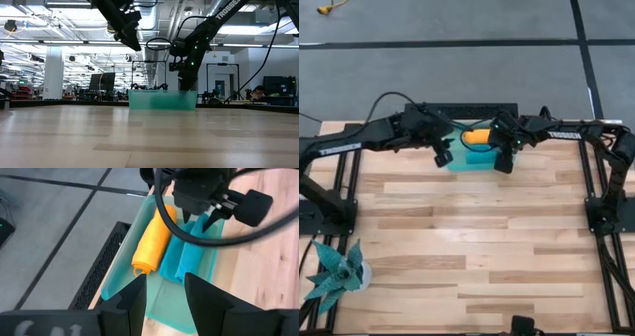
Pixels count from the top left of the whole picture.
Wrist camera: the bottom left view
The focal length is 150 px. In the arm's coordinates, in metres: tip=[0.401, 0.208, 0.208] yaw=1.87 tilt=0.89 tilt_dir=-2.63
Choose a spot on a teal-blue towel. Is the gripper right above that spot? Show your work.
Teal-blue towel: pixel (187, 254)
Where the gripper would land: (184, 314)
Offset right in the image ≈ 0.019 m
Offset up in the image ≈ 0.099 m
Image right, in the arm's axes = (cos(yaw), sin(yaw)) = (cos(1.87), sin(1.87)) = (-0.295, 0.956)
Image up, in the arm's axes = (-sin(yaw), cos(yaw)) = (-0.956, -0.295)
Move = offset right · image right + offset up · image up = 0.019 · (-0.295, 0.956) + 0.099 · (-0.956, -0.295) = (-0.100, -0.011) m
New position = tip + move = (0.401, 0.208) + (-0.100, -0.011) = (0.301, 0.197) m
Length of the move = √((-0.100)² + (-0.011)²) = 0.101 m
Lined up (within 0.02 m)? 0.101 ≥ 0.02, so no
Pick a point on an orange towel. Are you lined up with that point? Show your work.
Orange towel: pixel (152, 242)
Where the gripper would land: (184, 314)
Offset right in the image ≈ -0.046 m
Offset up in the image ≈ 0.132 m
Image right, in the arm's axes = (cos(yaw), sin(yaw)) = (cos(1.87), sin(1.87)) = (-0.295, 0.956)
Image up, in the arm's axes = (-sin(yaw), cos(yaw)) = (-0.956, -0.295)
Move = offset right · image right + offset up · image up = -0.046 · (-0.295, 0.956) + 0.132 · (-0.956, -0.295) = (-0.113, -0.083) m
New position = tip + move = (0.401, 0.208) + (-0.113, -0.083) = (0.288, 0.125) m
Length of the move = √((-0.113)² + (-0.083)²) = 0.140 m
Lined up (within 0.02 m)? 0.140 ≥ 0.02, so no
